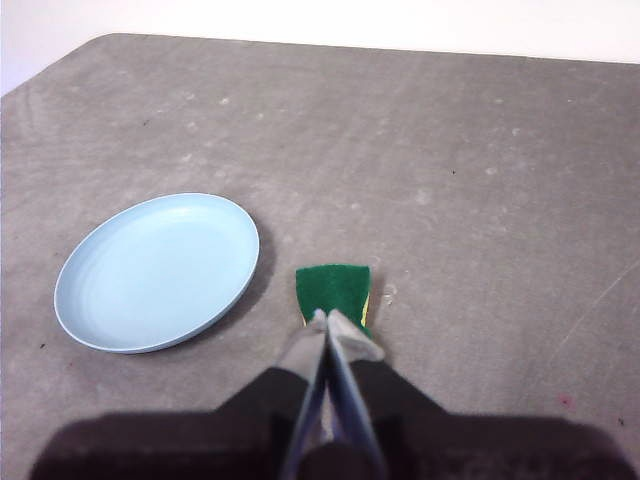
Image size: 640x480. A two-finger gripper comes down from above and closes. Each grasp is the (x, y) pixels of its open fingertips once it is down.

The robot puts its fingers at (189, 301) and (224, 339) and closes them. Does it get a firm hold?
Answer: Yes

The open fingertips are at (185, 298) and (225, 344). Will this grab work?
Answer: Yes

